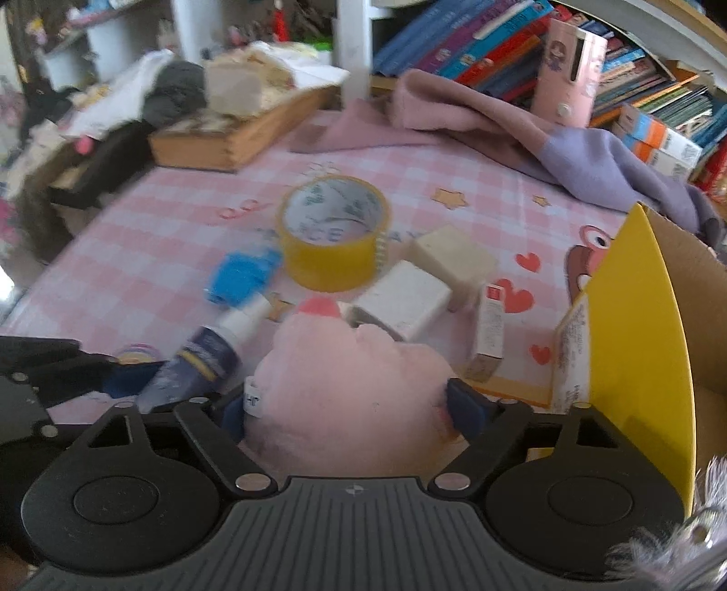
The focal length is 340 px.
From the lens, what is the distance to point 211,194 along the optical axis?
0.333m

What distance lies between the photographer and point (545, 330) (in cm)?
22.0

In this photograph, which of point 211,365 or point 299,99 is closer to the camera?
point 211,365

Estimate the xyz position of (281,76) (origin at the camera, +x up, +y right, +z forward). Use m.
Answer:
(0.258, -0.081, 0.318)

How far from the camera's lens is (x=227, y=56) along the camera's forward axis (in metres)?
0.300

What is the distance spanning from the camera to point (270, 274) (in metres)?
0.246

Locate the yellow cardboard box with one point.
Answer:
(645,346)

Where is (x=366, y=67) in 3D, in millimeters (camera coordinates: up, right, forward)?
(342, 21, 408)

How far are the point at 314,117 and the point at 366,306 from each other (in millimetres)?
377

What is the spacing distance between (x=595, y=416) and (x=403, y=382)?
0.061 metres

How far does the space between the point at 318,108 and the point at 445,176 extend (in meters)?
0.269

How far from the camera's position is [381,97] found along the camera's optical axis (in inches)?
16.19

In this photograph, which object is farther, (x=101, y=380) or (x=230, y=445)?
(x=101, y=380)

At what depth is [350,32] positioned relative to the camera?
1.198 feet

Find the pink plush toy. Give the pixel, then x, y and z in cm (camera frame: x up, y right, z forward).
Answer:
[346,391], at (-2.6, -0.2, 9.7)

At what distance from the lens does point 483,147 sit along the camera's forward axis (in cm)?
37.0

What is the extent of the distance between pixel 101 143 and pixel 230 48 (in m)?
0.378

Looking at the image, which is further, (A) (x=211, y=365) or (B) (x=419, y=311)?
(B) (x=419, y=311)

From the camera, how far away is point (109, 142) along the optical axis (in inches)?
16.44
